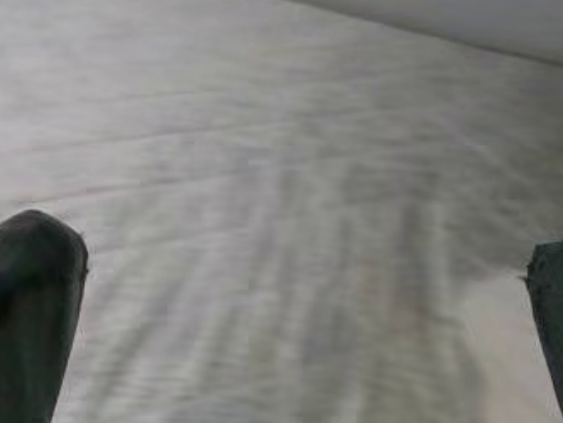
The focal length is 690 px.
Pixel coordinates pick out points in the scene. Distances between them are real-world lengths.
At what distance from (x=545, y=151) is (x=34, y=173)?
686mm

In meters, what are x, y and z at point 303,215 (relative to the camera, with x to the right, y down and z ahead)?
(0.025, 0.005, 0.779)

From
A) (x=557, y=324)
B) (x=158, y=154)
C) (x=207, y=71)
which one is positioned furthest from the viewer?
(x=207, y=71)

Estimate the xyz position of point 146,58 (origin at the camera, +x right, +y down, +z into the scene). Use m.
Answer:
(-0.199, -0.225, 1.005)

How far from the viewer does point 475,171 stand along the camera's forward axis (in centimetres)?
91.5

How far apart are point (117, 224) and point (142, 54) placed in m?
0.388

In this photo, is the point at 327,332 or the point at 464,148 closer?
the point at 327,332

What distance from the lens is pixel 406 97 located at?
104.5cm

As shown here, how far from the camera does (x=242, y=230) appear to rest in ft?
2.426

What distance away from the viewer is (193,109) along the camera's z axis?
0.918 m

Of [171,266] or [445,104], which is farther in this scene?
[445,104]

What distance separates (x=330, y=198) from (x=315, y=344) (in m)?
0.229

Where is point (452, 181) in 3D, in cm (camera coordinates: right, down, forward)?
(21.8, -3.7, 88.9)

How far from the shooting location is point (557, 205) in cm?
88.3

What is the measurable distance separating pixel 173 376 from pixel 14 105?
461 millimetres

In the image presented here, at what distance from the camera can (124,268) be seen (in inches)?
26.13

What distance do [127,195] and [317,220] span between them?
0.213m

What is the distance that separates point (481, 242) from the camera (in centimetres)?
79.7

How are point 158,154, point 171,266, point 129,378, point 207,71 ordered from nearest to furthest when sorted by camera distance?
1. point 129,378
2. point 171,266
3. point 158,154
4. point 207,71

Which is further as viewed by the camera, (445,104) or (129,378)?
(445,104)

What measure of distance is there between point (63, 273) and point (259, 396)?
1.672 ft

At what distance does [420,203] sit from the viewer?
2.747ft

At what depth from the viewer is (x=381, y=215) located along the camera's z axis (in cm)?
80.5
